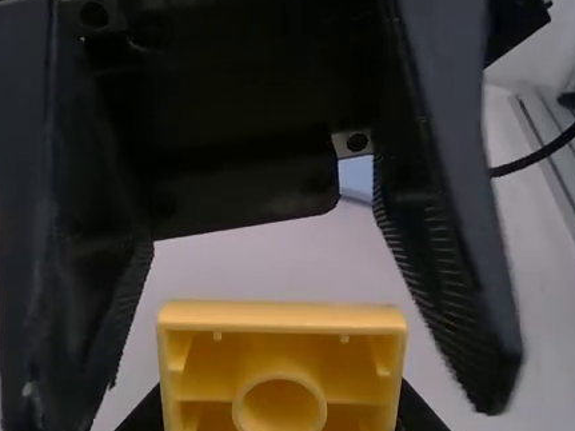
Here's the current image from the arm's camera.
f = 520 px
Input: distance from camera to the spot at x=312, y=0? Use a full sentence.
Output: The camera's distance to the spot at x=312, y=0 comes out to 10.8 cm.
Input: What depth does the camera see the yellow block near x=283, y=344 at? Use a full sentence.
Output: The yellow block near x=283, y=344 has a depth from the camera of 7.6 cm.
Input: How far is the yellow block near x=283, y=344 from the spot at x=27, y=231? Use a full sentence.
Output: The distance from the yellow block near x=283, y=344 to the spot at x=27, y=231 is 3.9 cm.
